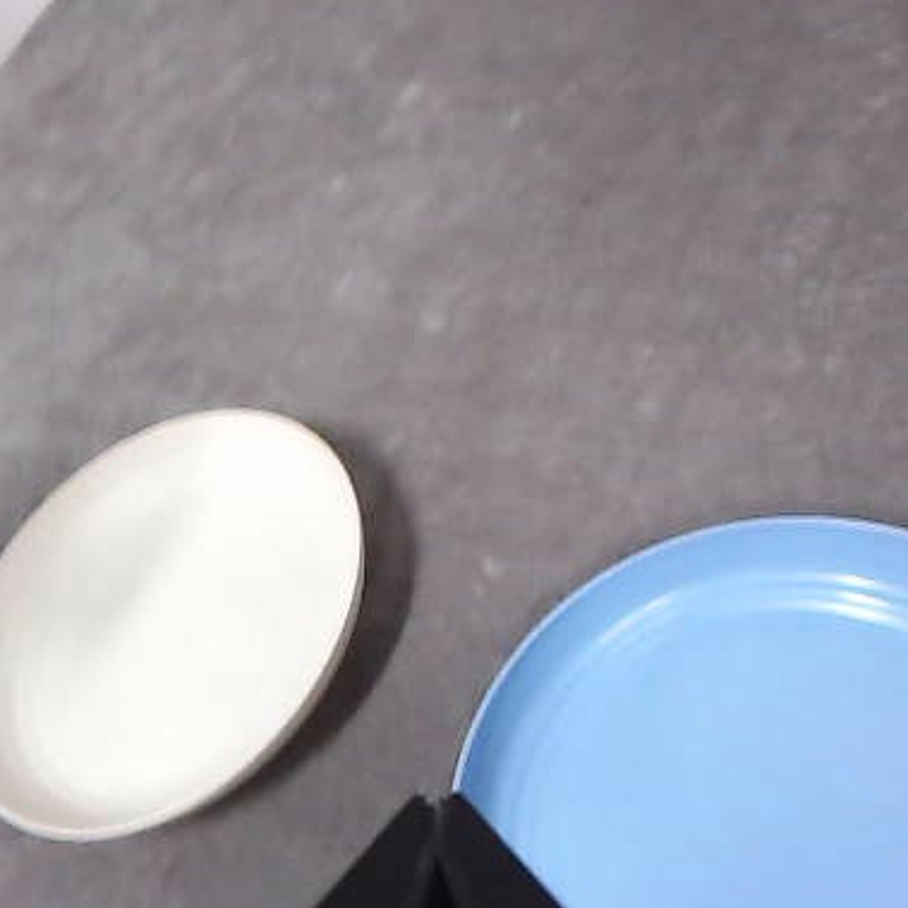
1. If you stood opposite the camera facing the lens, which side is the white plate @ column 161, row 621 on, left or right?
right
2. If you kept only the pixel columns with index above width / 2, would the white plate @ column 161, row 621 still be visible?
no
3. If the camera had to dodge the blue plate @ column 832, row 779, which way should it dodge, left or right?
left
